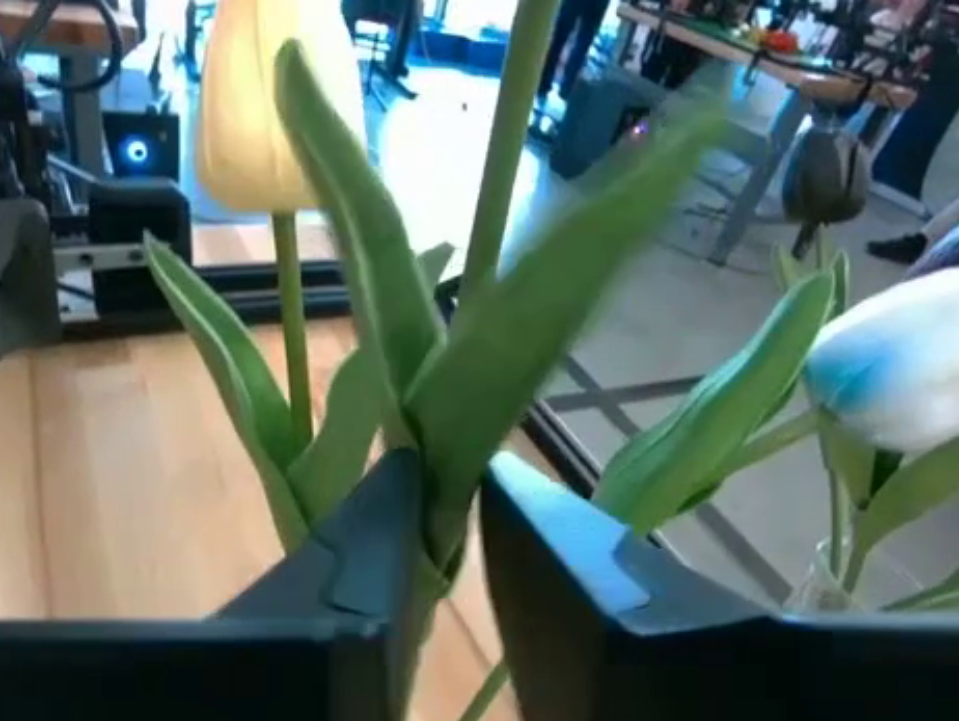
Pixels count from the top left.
**If a caption for this image read 'the cream-headed tulip at pixel (250, 173) is on the left, the white tulip at pixel (937, 352) is on the right', would the caption contain an error?**
no

**Seen from in front of a backlit sign showing this photo, does the cream-headed tulip at pixel (250, 173) appear to the right or left of the white tulip at pixel (937, 352)?**
left

